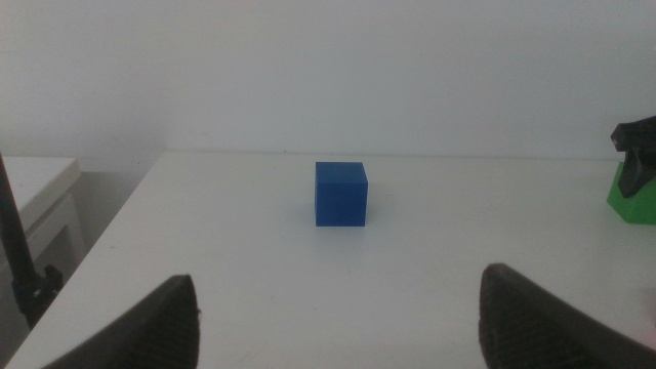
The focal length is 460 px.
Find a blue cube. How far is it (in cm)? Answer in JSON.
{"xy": [340, 193], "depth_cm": 46.7}
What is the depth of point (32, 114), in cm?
62.0
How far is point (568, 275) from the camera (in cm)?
42.2
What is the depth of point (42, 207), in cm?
53.6
